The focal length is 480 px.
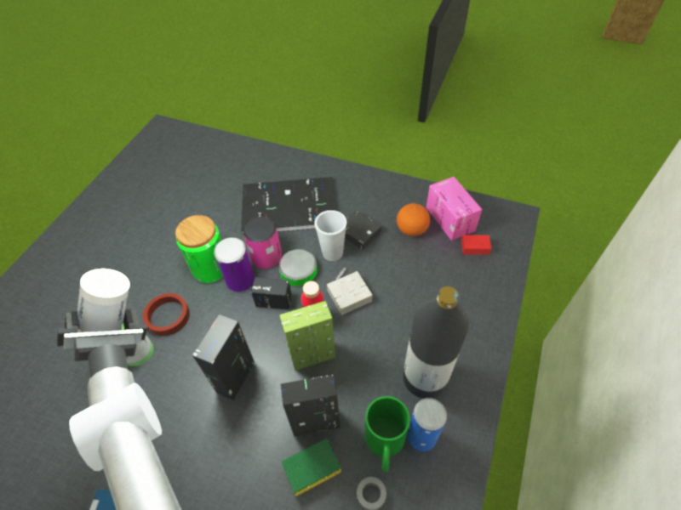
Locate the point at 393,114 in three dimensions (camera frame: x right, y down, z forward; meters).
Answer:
(0.271, -0.718, 2.467)

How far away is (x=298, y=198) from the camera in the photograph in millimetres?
1246

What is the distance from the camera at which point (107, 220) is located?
1.241 metres

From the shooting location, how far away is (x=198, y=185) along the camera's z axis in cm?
130.6

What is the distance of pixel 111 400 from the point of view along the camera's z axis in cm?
58.3

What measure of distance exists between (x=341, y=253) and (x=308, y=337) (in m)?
0.298

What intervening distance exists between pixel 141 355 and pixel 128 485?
522mm

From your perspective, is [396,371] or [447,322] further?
[396,371]

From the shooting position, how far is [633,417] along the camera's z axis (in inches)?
32.13

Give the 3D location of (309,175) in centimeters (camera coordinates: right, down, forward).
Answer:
(-8.5, -21.7, 131.8)

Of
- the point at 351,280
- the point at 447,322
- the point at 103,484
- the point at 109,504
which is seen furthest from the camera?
the point at 351,280

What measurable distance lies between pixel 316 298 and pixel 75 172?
1837mm

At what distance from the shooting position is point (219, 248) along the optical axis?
1021 mm

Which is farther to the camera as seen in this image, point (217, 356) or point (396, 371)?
point (396, 371)

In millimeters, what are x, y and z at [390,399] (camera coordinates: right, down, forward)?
(86, 250, 840)

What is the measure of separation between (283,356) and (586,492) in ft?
2.098

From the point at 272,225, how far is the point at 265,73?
192.2 cm

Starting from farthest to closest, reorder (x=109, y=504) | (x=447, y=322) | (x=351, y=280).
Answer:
(x=351, y=280), (x=109, y=504), (x=447, y=322)

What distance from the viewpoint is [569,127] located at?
236.9 cm

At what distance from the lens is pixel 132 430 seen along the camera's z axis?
0.558 m

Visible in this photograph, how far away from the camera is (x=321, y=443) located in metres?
0.868

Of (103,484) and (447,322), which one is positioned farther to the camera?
(103,484)

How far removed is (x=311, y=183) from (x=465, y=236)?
422 millimetres
